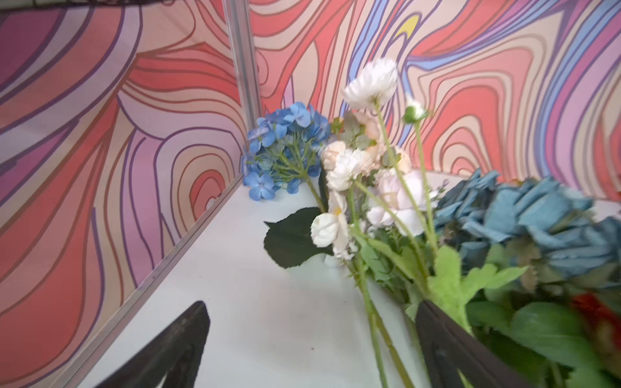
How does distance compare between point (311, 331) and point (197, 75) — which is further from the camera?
point (197, 75)

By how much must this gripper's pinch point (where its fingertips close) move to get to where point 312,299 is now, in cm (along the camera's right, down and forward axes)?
(0.1, 7.0, 16.4)

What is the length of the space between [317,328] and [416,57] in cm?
43.4

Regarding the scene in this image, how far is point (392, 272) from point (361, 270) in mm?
30

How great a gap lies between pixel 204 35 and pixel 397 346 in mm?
490

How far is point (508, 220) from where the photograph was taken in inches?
7.33

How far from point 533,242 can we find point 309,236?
8.65 inches

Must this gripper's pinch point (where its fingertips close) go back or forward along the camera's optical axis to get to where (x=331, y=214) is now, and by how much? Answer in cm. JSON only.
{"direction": "forward", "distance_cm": 12.9}

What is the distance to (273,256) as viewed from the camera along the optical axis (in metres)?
0.297

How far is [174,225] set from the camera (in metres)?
0.361

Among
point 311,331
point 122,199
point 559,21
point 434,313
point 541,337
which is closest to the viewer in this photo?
point 434,313

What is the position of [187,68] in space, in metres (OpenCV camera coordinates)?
(-0.194, -0.176, 0.334)

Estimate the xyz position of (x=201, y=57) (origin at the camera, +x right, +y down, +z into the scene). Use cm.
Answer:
(-18.4, -20.6, 35.8)

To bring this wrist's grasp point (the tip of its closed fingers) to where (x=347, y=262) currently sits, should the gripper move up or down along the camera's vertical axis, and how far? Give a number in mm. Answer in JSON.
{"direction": "down", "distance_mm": 26}

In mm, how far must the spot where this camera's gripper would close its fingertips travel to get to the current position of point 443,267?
108

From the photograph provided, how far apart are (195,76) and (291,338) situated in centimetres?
38.3

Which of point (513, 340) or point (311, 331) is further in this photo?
point (311, 331)

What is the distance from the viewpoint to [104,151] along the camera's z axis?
9.76 inches

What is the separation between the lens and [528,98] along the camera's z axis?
1.235 ft

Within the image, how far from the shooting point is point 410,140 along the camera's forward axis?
469 mm

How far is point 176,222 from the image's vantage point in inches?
14.31

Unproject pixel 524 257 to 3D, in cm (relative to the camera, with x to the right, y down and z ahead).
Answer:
(16.9, 5.0, 17.3)

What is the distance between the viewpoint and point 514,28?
1.101 feet

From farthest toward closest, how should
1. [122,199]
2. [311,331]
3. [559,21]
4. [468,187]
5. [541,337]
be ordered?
[559,21] > [122,199] > [311,331] > [468,187] > [541,337]

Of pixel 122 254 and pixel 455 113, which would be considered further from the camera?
pixel 455 113

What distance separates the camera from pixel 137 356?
0.065 m

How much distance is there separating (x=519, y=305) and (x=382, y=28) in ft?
1.345
